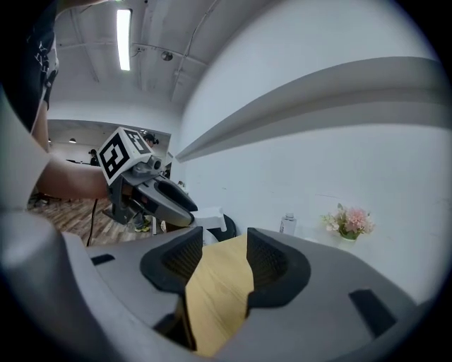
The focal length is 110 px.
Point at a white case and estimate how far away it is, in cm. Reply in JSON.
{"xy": [208, 218], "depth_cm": 16.3}
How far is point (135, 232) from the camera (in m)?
1.350
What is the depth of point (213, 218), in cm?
16.3
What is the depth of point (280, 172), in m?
0.502
